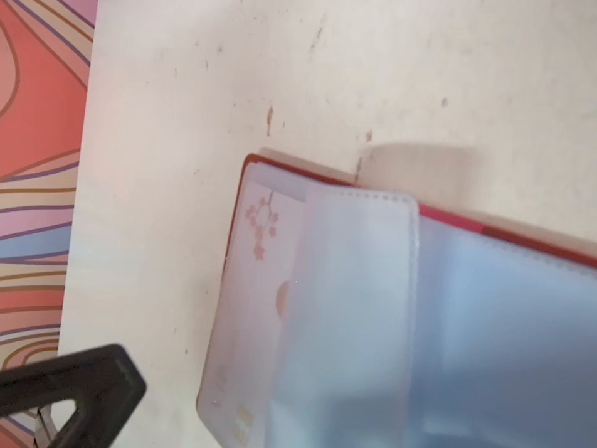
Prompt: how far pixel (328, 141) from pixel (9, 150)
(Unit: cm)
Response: 42.4 centimetres

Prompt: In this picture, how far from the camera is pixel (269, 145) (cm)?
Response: 16.8 centimetres

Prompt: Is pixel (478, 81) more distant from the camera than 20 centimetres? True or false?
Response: false

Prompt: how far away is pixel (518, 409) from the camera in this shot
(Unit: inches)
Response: 3.0 inches

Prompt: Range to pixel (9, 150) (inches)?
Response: 17.5 inches

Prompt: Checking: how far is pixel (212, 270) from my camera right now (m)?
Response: 0.193 metres

